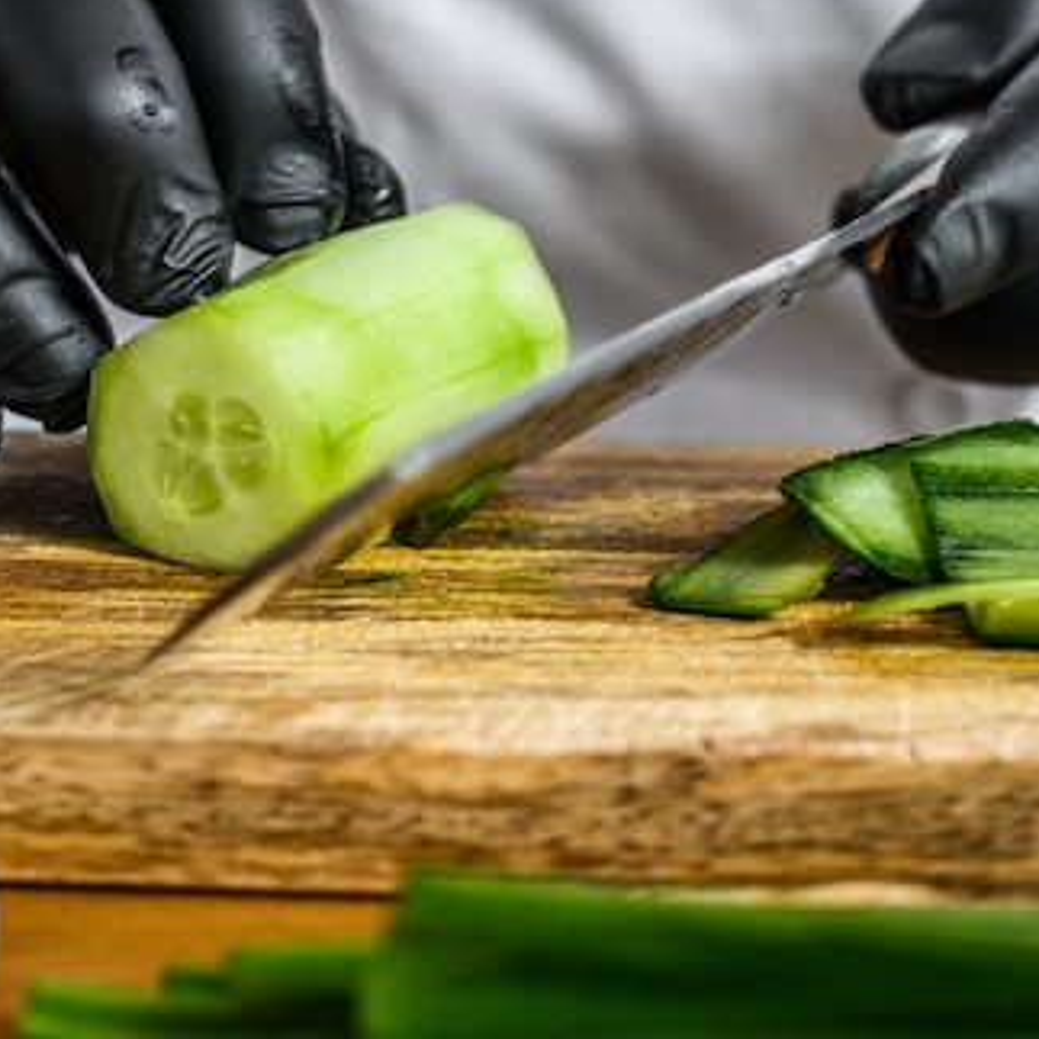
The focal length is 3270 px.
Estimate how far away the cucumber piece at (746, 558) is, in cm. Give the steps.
Edges: (663, 609), (814, 523)
True size ≈ 2.8 cm
Size in pixels = √((814 − 663)² + (609 − 523)²) = 174 px
Depth = focal length × true size ÷ size in pixels = 3270 × 2.8 ÷ 174 = 52.6 cm
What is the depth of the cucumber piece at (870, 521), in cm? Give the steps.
Edges: (781, 493), (919, 494)
True size ≈ 2.2 cm
Size in pixels = √((919 − 781)² + (494 − 493)²) = 138 px
Depth = focal length × true size ÷ size in pixels = 3270 × 2.2 ÷ 138 = 52.1 cm
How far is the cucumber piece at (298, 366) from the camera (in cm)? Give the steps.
Edges: (104, 508), (529, 239)
True size ≈ 8.3 cm
Size in pixels = √((529 − 104)² + (508 − 239)²) = 503 px
Depth = focal length × true size ÷ size in pixels = 3270 × 8.3 ÷ 503 = 54.0 cm
